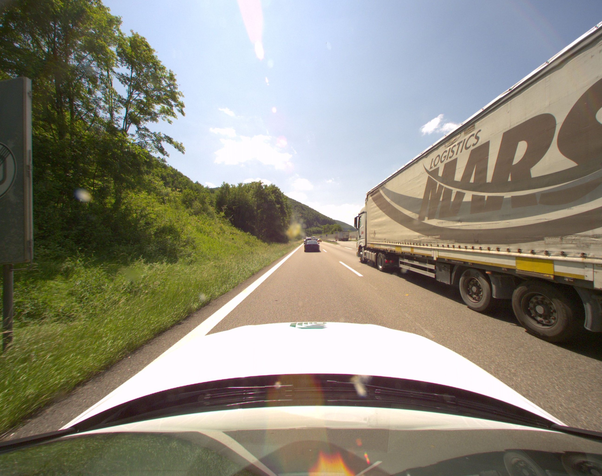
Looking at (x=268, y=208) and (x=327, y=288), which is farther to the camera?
(x=268, y=208)

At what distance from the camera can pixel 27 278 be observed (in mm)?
5337

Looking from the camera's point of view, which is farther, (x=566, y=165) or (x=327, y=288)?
(x=327, y=288)

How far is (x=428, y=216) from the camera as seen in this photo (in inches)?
249

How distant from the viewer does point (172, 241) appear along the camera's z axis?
1135cm

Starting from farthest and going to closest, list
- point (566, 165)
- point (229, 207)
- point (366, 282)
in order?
point (229, 207), point (366, 282), point (566, 165)

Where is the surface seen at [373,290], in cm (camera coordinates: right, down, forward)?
(200, 155, 663)

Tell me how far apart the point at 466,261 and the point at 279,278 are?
20.5ft

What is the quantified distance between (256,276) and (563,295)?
27.9ft

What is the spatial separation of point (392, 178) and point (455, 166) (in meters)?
3.84

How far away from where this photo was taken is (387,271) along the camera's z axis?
9858 millimetres

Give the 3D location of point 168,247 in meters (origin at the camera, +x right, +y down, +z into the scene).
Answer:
(-6.77, 0.51, 11.15)

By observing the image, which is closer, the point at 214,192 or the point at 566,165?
the point at 566,165

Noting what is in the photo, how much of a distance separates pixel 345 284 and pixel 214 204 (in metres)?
44.7

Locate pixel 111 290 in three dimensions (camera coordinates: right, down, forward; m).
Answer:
(-5.40, 1.47, 6.27)

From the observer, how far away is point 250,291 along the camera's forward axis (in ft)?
22.1

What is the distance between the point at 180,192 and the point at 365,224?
108 ft

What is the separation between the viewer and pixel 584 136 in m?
2.79

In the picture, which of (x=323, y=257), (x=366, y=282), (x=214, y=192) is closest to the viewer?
(x=366, y=282)

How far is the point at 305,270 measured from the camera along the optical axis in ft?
36.2

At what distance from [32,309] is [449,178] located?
358 inches

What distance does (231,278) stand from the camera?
7.66 meters

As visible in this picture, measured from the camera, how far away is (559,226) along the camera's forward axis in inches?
120
